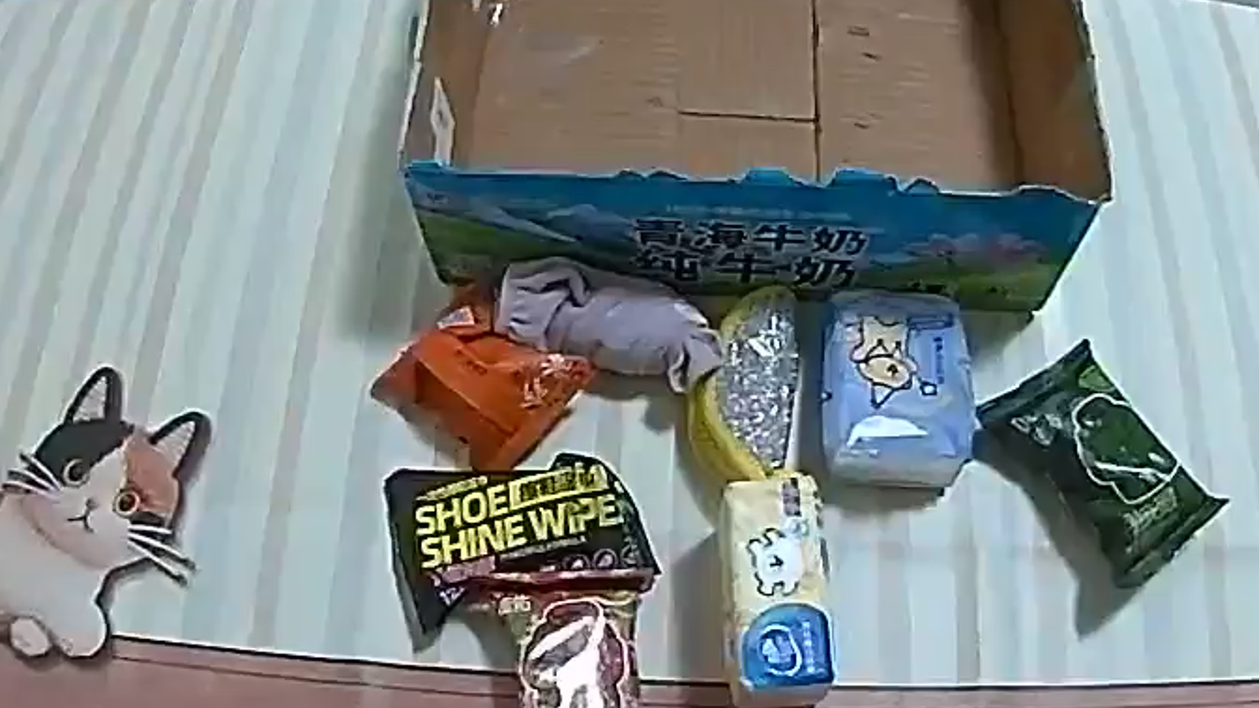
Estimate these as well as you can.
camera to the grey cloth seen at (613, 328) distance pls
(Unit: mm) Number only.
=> 560
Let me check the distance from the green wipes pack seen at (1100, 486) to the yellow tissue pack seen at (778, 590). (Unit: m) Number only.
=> 0.171
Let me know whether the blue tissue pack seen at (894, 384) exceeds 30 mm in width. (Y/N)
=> Y
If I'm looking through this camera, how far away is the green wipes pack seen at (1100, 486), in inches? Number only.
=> 20.4
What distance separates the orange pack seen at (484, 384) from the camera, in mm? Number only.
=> 545
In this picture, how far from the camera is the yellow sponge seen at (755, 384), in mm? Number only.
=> 551
